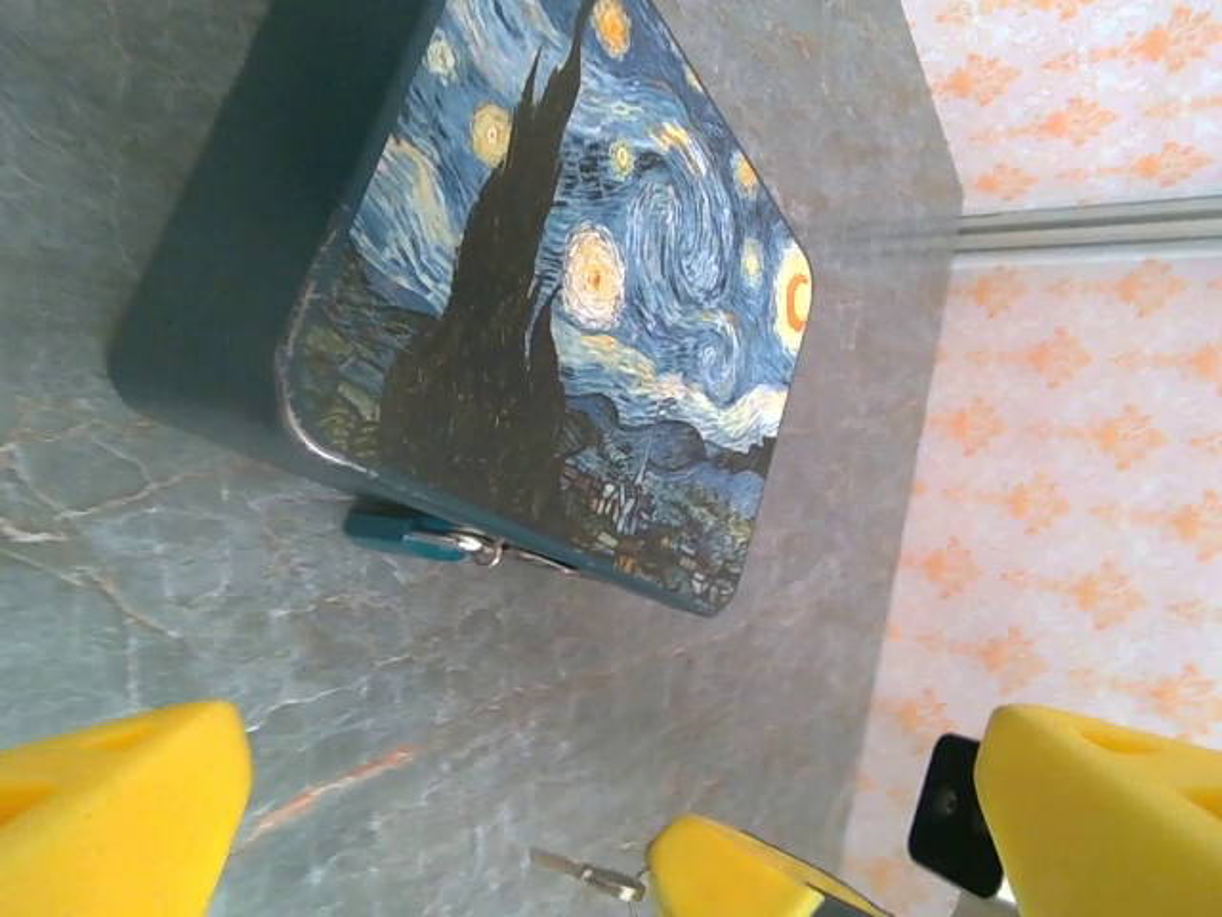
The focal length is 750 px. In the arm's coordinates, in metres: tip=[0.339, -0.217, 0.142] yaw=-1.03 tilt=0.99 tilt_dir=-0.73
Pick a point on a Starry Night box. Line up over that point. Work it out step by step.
Starry Night box: at (554, 289)
Where the gripper would land: (139, 558)
Error right in the image ≈ 0.057 m
Error up in the image ≈ 0.057 m
Image right, in the arm's axes = (cos(yaw), sin(yaw)) = (cos(-1.03), sin(-1.03)) = (0.515, -0.857)
Image up, in the arm's axes = (-sin(yaw), cos(yaw)) = (0.857, 0.515)
Move = error right · image right + error up · image up = 0.057 · (0.515, -0.857) + 0.057 · (0.857, 0.515) = (0.078, -0.019) m
Goal = tip + move = (0.339, -0.217) + (0.078, -0.019) = (0.417, -0.236) m
Length of the move = √(0.078² + (-0.019)²) = 0.080 m
Lined up to begin with (within 0.02 m)? 0.080 ≥ 0.02, so no
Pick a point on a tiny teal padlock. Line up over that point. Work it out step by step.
Tiny teal padlock: at (411, 532)
Where the gripper would land: (139, 558)
Error right in the image ≈ 0.055 m
Error up in the image ≈ -0.004 m
Image right, in the arm's axes = (cos(yaw), sin(yaw)) = (cos(-1.03), sin(-1.03)) = (0.515, -0.857)
Image up, in the arm's axes = (-sin(yaw), cos(yaw)) = (0.857, 0.515)
Move = error right · image right + error up · image up = 0.055 · (0.515, -0.857) + (-0.004) · (0.857, 0.515) = (0.025, -0.049) m
Goal = tip + move = (0.339, -0.217) + (0.025, -0.049) = (0.364, -0.266) m
Length of the move = √(0.025² + (-0.049)²) = 0.055 m
Lined up to begin with (within 0.02 m)? 0.055 ≥ 0.02, so no
